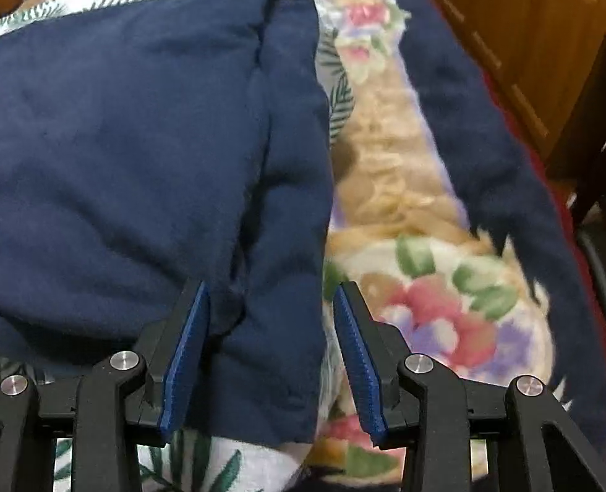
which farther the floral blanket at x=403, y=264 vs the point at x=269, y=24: floral blanket at x=403, y=264
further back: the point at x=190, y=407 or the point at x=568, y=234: point at x=568, y=234
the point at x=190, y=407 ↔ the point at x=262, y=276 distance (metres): 0.052
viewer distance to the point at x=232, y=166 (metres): 0.146
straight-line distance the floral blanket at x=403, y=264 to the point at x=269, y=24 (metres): 0.302
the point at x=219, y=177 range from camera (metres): 0.143
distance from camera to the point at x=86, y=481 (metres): 0.047
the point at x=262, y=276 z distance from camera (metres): 0.131
